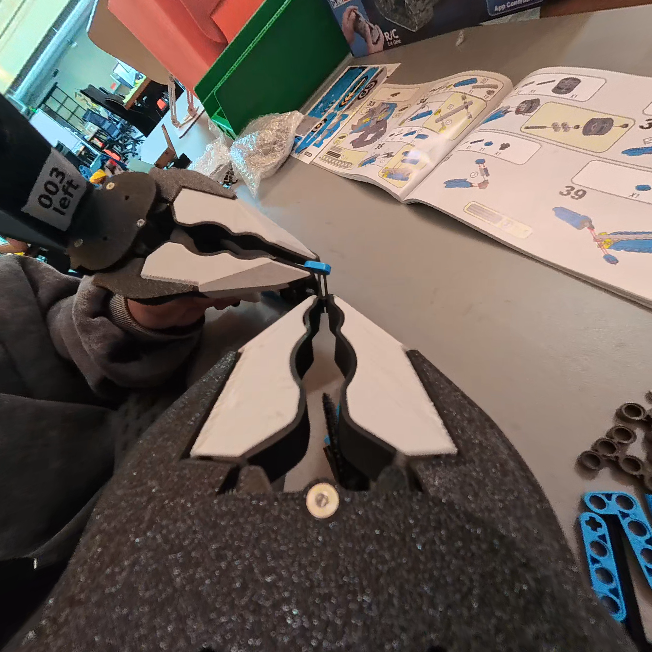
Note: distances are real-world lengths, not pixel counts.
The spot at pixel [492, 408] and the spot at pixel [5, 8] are 714.8 centimeters apart.
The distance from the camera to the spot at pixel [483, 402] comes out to 15.0 centimeters.
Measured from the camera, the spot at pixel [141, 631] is 3.8 centimeters away.
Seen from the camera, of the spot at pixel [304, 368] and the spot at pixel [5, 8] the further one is the spot at pixel [5, 8].
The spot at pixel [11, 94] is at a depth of 411.0 centimeters.
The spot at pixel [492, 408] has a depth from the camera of 14.7 centimeters.
